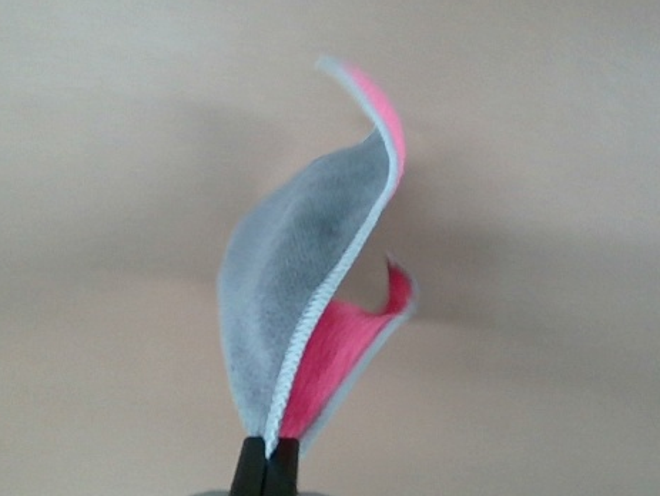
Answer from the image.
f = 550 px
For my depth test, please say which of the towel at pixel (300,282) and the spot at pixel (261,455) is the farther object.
the towel at pixel (300,282)
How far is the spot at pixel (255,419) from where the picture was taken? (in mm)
163 millimeters
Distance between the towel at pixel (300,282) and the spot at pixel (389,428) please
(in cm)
34.4 centimeters
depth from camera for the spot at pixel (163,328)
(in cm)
47.7 centimeters
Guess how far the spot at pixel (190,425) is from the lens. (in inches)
19.5 inches
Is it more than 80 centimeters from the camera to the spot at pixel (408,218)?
no
